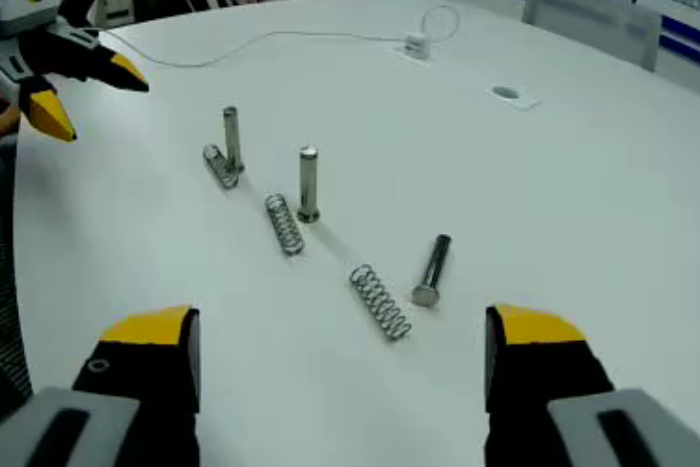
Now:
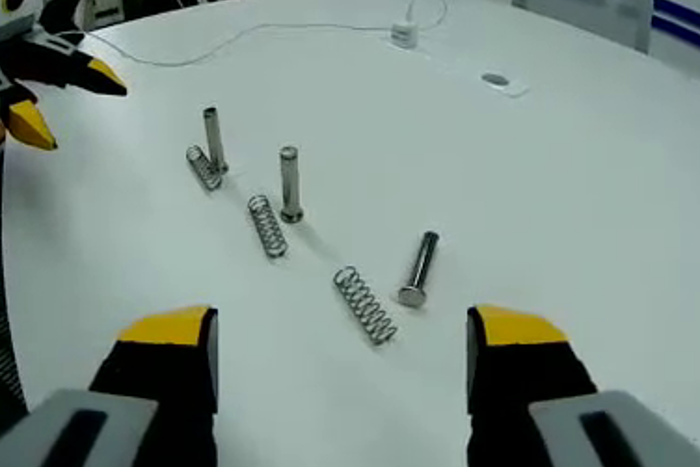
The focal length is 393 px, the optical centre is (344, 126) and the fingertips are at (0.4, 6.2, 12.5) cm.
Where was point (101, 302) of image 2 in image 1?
[112, 294]
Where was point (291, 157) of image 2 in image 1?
[312, 157]
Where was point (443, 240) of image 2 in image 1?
[455, 242]
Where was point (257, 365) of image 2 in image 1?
[271, 360]
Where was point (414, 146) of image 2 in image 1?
[426, 152]
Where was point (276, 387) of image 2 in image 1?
[289, 382]
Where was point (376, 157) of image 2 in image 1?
[390, 162]
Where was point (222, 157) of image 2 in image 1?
[239, 156]
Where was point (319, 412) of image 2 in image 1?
[332, 407]
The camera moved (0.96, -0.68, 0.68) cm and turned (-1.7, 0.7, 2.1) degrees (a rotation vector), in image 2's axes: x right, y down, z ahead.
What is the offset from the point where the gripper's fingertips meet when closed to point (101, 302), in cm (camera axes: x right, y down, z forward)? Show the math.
Match in image 1: (112, 294)
Lens distortion: too large to triangulate
Depth ≈ 19.7 cm
Right of the camera ≈ -15.5 cm
Down from the camera ≈ 11.2 cm
Offset = (right, down, depth) - fingertips = (-15.5, 11.2, 19.7) - (0.4, 6.2, 12.5) = (-15.9, 5.0, 7.2) cm
Between the fingers? no
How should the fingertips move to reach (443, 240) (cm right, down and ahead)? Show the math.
Match in image 1: (455, 242)
Lens distortion: too large to triangulate
Depth ≈ 26.5 cm
Right of the camera ≈ 7.0 cm
Down from the camera ≈ 8.1 cm
Offset = (right, down, depth) - fingertips = (7.0, 8.1, 26.5) - (0.4, 6.2, 12.5) = (6.6, 1.9, 14.0) cm
Between the fingers? no
